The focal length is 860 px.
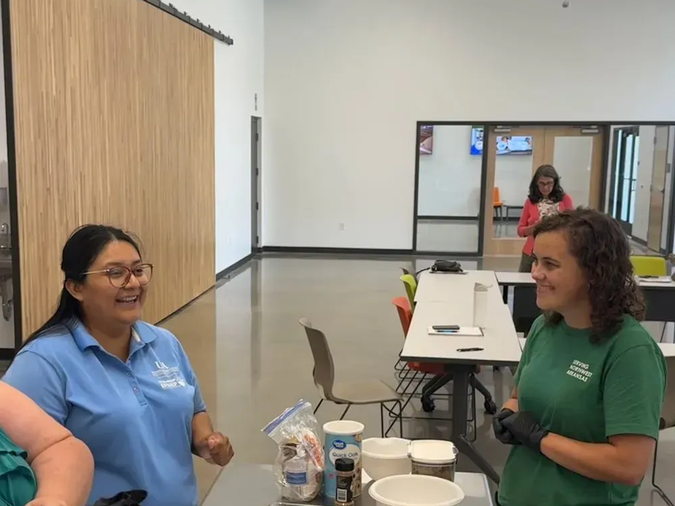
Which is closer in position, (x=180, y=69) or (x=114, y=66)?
(x=114, y=66)

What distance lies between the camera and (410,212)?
13.5m

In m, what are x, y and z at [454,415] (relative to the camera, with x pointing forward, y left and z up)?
(4.30, -0.59, -0.82)

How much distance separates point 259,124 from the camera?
13.5m

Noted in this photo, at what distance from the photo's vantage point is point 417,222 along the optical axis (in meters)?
13.7

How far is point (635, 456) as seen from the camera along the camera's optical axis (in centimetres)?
192

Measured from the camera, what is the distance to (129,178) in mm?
7461

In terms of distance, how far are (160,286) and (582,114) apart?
7.52 meters

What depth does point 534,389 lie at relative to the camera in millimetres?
2146

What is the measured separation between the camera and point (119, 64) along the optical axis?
718cm

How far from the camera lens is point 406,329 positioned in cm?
508

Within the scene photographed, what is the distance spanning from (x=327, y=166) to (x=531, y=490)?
38.5 feet

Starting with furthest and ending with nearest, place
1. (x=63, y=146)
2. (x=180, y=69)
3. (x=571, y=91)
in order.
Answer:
(x=571, y=91) → (x=180, y=69) → (x=63, y=146)

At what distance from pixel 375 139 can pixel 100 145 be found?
7174 mm

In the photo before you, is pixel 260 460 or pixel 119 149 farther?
pixel 119 149

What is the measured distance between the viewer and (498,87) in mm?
13094

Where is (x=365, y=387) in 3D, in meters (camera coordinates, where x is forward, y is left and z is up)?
(4.85, -0.16, -0.77)

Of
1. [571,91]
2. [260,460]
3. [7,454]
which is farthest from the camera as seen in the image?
[571,91]

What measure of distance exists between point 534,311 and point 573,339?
479 cm

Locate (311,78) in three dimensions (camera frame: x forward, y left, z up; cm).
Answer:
(1340, 41, 266)

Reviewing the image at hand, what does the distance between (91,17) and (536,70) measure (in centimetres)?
812

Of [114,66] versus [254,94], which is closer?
[114,66]

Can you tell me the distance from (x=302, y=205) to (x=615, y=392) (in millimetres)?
11879
